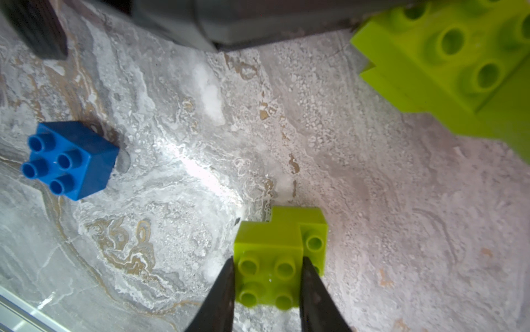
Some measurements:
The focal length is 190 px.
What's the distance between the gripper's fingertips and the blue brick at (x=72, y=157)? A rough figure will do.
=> 12 cm
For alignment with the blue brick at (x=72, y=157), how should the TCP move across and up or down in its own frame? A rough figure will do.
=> 10 cm left, then 5 cm up
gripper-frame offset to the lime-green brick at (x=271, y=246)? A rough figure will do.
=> 0 cm right, then 2 cm up, then 0 cm back
